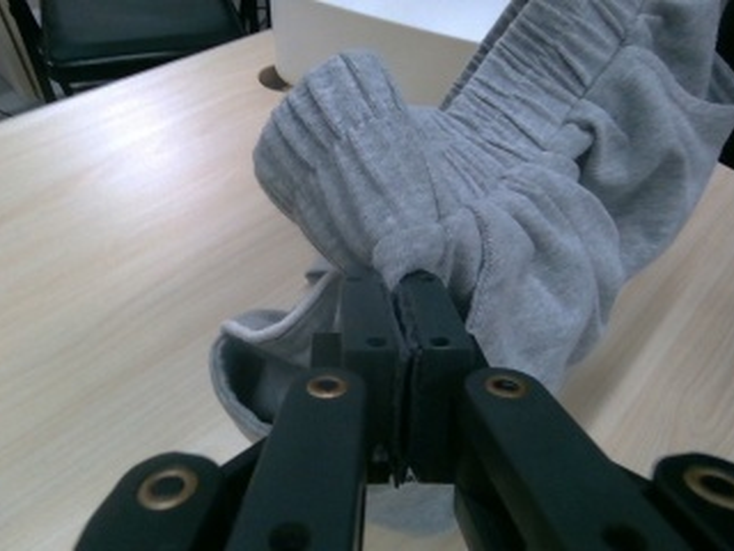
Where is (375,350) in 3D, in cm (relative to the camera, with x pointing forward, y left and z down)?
(7.9, -0.1, 1.2)

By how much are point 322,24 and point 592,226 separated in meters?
0.344

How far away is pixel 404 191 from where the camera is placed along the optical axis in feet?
0.383

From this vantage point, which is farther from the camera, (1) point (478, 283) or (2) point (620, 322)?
(2) point (620, 322)

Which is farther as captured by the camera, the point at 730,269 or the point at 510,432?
the point at 730,269

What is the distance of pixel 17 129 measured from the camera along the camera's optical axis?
1.300 ft

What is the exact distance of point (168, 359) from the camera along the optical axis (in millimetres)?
293

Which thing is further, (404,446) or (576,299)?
(576,299)

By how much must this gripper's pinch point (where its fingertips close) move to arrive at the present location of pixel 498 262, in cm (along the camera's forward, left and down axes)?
(0.7, -2.8, -1.1)

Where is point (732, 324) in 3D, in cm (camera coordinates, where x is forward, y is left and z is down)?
(37.1, -26.2, 3.5)

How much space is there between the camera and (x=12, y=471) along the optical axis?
0.242 m

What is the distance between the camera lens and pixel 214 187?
387 mm

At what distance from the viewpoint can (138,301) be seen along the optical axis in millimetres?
315

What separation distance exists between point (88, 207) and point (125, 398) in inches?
6.35

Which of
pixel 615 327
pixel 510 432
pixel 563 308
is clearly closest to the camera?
pixel 510 432

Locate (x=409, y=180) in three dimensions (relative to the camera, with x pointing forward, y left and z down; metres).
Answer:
(0.118, -0.010, -0.022)

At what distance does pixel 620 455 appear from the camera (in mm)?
298

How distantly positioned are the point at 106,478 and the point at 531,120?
0.257 metres

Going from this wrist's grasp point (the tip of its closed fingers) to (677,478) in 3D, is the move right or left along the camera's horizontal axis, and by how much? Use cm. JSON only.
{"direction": "right", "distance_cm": 3.2}

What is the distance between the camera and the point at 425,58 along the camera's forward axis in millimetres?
411

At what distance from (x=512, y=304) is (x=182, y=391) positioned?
0.714ft

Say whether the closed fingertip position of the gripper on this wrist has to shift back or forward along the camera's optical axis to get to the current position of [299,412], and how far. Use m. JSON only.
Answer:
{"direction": "back", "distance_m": 0.048}

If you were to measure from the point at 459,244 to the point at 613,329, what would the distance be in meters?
0.283

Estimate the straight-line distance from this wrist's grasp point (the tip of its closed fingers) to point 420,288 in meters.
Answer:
0.019

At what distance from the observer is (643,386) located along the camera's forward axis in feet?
1.080

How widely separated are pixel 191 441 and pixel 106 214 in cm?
18.9

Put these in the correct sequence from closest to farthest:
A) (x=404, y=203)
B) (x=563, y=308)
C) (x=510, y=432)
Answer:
(x=510, y=432), (x=404, y=203), (x=563, y=308)
